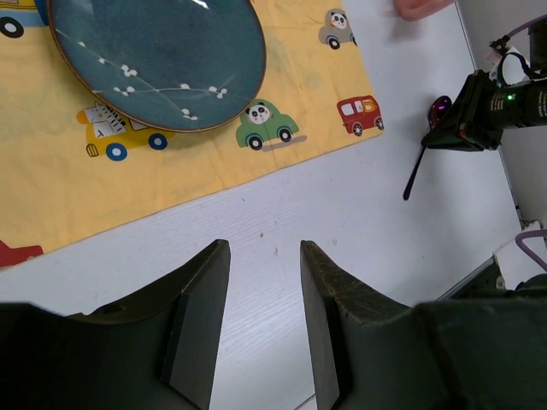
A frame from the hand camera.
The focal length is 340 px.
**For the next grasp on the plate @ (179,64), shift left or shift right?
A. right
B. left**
B

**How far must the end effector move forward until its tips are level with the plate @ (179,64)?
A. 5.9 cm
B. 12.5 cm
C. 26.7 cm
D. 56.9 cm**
C

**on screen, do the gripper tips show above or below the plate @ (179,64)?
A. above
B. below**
B

